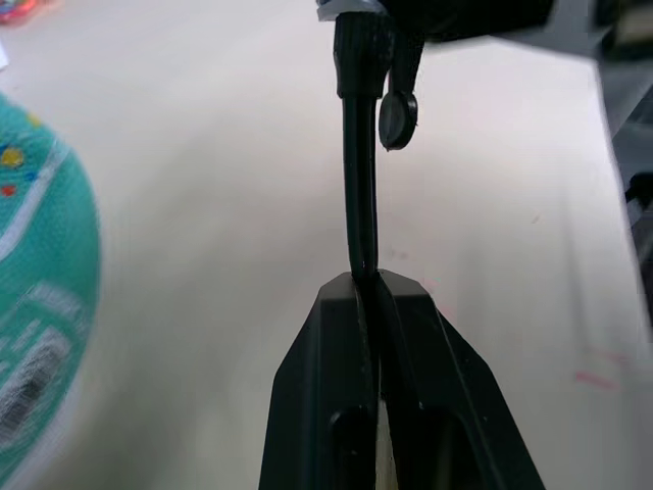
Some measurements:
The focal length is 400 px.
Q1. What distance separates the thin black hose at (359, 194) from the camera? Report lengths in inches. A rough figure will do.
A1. Depth: 3 inches.

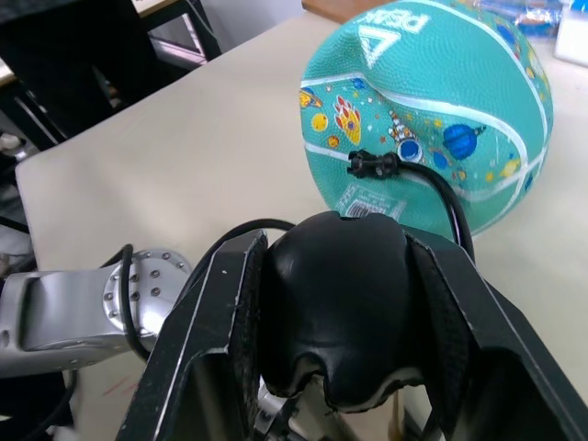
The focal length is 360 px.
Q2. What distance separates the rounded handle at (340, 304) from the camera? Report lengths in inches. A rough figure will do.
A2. Depth: 3 inches.

